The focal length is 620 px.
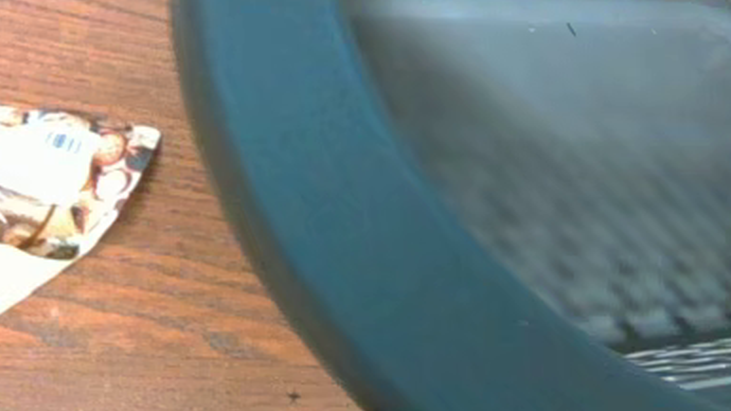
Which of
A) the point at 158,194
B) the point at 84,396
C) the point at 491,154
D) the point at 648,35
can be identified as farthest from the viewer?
the point at 648,35

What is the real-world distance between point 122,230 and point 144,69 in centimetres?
10.0

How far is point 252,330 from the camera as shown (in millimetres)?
326

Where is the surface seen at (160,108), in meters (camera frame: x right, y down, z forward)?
(-0.119, -0.056, 0.358)

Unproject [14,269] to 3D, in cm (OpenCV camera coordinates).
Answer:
(-15.7, 2.9, 27.2)

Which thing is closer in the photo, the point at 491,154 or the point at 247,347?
the point at 247,347

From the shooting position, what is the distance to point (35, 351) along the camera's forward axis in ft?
0.977

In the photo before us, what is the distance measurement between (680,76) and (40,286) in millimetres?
413

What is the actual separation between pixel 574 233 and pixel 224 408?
0.718ft

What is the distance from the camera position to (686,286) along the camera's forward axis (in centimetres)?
36.4

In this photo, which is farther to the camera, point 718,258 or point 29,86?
point 718,258

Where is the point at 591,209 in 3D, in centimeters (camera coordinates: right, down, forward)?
(13.6, 0.2, 36.9)

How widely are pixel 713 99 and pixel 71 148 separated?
400mm

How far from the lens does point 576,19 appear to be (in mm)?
413

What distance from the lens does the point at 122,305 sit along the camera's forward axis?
0.315 meters

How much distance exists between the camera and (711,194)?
1.283ft

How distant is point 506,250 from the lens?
346 millimetres

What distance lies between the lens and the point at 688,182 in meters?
0.390

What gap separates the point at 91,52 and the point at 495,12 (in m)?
0.247

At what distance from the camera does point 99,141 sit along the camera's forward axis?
0.322m

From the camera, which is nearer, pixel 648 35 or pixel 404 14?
pixel 404 14

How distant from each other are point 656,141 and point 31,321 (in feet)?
1.242

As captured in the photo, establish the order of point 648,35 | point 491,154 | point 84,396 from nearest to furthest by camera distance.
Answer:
point 84,396 → point 491,154 → point 648,35
